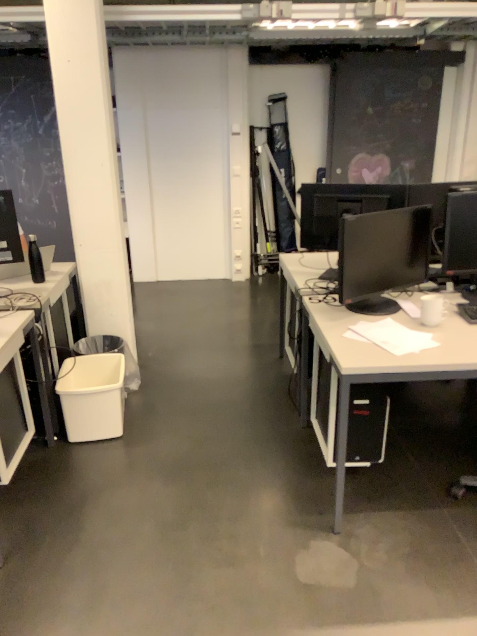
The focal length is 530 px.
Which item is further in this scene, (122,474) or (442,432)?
(442,432)

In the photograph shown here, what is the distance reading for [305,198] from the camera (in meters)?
2.91

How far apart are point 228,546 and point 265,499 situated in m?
0.31

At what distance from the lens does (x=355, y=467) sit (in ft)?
7.82

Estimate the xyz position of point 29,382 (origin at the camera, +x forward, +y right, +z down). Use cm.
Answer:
(237, -94, 32)

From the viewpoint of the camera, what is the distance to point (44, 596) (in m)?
1.81

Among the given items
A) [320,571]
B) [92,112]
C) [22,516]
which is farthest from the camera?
[92,112]

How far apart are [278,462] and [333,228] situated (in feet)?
4.05

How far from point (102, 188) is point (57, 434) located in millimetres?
1386

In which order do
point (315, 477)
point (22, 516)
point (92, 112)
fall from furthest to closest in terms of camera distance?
point (92, 112)
point (315, 477)
point (22, 516)

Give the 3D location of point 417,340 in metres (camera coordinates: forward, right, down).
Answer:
(1.99, 0.68, 0.11)

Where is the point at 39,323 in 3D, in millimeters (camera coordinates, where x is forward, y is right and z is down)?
(2576, -968, 59)

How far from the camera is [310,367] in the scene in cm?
250

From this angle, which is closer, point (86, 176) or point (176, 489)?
point (176, 489)

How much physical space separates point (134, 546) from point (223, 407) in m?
1.10

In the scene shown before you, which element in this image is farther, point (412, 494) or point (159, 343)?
point (159, 343)

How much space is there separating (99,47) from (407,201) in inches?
71.3

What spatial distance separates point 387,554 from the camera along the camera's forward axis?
6.48ft

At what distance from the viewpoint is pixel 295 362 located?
9.60ft

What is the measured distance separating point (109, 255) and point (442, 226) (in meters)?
1.89

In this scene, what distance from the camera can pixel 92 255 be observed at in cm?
314

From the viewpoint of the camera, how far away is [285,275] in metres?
3.20

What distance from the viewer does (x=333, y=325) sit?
7.13 feet
